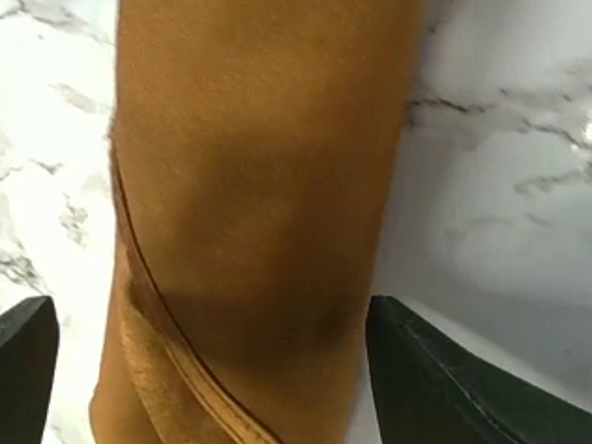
> Less than 200 mm from the camera: is that where point (x=386, y=188) is? Return JSON.
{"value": true}
> Less than 230 mm from the camera: is that where point (x=351, y=94) is? Return JSON.
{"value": true}
> Less than 200 mm from the camera: is that where point (x=414, y=306) is? Return JSON.
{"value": true}
> Less than 180 mm from the camera: is that where point (x=59, y=222) is? Return JSON.
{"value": false}
> Less than 400 mm from the camera: is that where point (x=233, y=388) is? Return JSON.
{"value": true}
> Less than 100 mm from the camera: is that where point (x=45, y=6) is? Return JSON.
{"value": false}
